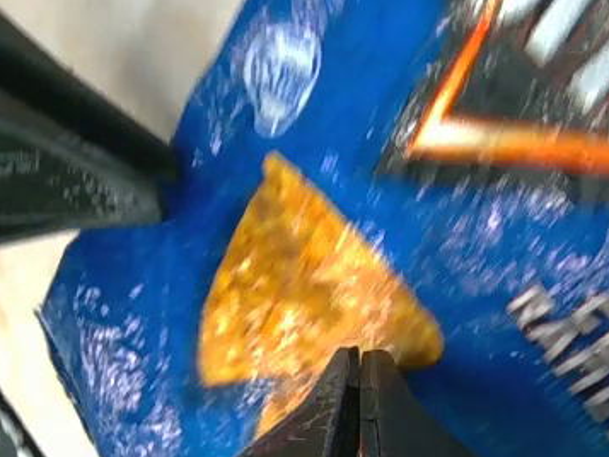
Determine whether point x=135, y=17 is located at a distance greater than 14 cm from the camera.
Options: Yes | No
Yes
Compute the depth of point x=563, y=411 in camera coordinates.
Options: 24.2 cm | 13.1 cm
13.1 cm
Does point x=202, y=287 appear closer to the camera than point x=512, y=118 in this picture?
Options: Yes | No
No
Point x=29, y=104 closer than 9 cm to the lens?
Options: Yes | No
No
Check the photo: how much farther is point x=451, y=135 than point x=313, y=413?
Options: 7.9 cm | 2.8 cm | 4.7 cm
4.7 cm
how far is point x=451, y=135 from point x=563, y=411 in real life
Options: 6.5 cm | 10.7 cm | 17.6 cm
6.5 cm
